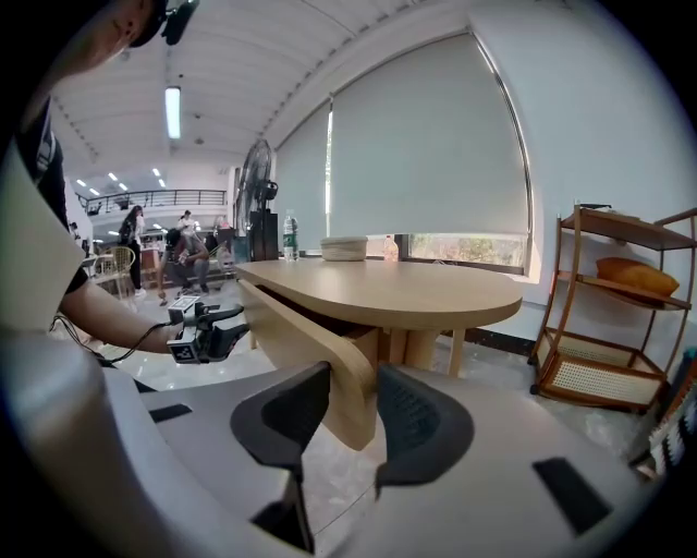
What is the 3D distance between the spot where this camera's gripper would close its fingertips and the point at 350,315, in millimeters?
43

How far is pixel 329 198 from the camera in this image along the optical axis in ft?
6.160

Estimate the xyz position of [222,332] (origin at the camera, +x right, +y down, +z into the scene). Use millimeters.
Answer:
(-317, 134, 328)

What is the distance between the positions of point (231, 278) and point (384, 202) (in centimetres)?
353.5

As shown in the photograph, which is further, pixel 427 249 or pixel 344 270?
pixel 427 249

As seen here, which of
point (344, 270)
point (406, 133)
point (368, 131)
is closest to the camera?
point (344, 270)

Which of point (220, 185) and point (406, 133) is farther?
point (220, 185)

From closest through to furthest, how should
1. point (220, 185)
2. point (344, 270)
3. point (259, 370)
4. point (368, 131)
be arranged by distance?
point (344, 270)
point (259, 370)
point (368, 131)
point (220, 185)

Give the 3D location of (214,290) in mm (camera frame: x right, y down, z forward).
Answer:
(-2222, 200, 2164)

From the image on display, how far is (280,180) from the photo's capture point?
2.790 metres

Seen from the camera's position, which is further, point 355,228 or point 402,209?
point 355,228

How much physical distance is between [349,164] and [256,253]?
69.33 inches

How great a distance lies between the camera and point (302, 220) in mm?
2367

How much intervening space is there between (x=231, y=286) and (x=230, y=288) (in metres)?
0.201

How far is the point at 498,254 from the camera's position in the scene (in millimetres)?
947

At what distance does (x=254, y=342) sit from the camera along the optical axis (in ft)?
2.673

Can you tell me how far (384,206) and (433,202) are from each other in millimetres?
440

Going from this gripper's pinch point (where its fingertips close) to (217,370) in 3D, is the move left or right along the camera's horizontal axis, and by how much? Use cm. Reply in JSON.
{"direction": "left", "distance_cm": 67.3}

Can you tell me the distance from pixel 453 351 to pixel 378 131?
1.868m

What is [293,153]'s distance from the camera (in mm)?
2387

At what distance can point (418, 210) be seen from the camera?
1197 millimetres

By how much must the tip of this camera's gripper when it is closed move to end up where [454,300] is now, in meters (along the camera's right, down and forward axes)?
(0.109, -0.031, 0.043)

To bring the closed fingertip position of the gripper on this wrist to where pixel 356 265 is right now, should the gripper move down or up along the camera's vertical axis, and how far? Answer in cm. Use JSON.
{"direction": "up", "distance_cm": 9.2}

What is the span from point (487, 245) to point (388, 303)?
4.210 ft

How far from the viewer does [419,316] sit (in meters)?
0.124

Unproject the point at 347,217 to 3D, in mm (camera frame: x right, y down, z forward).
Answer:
(-58, -650, 1707)

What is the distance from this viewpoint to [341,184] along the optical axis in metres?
1.710
